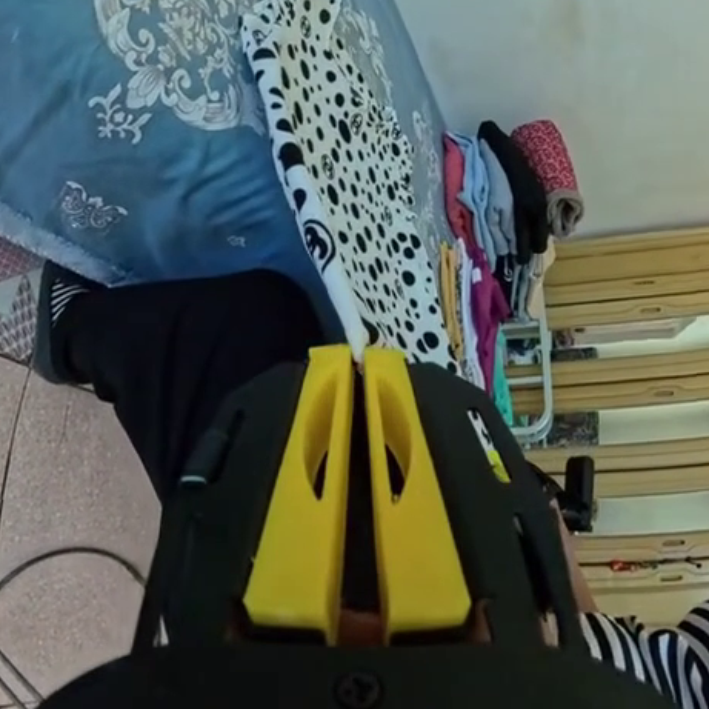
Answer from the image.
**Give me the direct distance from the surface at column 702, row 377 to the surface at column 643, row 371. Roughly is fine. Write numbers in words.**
Thirty-two centimetres.

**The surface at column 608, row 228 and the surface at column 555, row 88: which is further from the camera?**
The surface at column 608, row 228.

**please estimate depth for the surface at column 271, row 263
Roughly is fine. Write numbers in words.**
Sixty-two centimetres.

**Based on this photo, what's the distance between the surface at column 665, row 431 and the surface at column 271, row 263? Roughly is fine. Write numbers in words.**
Two hundred nine centimetres.

